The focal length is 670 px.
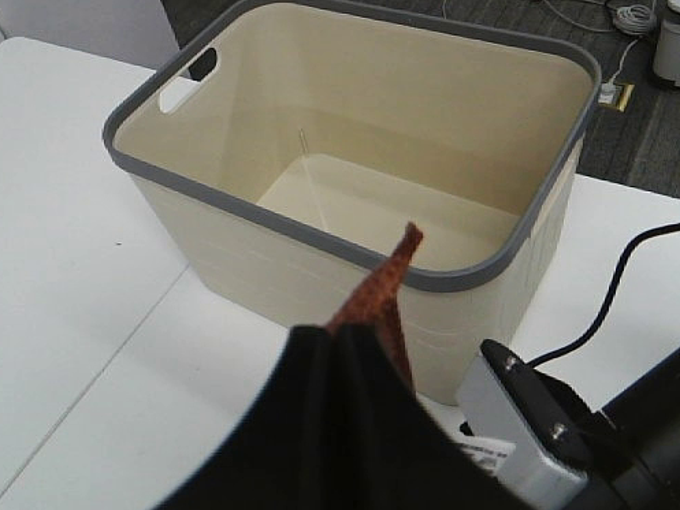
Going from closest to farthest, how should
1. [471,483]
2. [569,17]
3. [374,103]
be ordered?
1. [471,483]
2. [374,103]
3. [569,17]

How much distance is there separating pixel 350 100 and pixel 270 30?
10.9 centimetres

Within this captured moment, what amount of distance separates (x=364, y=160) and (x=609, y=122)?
138.6 centimetres

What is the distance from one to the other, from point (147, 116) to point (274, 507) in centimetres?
56.5

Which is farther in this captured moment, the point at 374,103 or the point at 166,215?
the point at 374,103

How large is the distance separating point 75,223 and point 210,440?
1.123ft

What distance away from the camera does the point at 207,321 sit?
680mm

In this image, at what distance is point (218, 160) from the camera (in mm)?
686

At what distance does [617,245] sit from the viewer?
2.154 ft

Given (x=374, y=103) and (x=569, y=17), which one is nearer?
(x=374, y=103)

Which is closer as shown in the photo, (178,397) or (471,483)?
(471,483)

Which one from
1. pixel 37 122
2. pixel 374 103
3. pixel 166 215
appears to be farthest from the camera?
pixel 37 122

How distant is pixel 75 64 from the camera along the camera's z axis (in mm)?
1014

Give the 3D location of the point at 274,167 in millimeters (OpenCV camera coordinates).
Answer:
(-76, -101, 772)

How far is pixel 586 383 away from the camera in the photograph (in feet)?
1.903

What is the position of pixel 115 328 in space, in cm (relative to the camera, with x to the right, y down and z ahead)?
(-22.8, 7.4, 69.5)

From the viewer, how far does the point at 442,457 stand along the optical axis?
3.13 inches

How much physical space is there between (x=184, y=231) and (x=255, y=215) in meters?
0.142

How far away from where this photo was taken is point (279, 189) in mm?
775

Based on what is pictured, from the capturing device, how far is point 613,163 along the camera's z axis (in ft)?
5.954

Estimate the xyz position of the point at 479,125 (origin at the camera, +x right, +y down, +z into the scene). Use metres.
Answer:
(0.131, -0.122, 0.629)

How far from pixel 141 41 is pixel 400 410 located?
155.5cm

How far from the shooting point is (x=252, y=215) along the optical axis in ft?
1.567
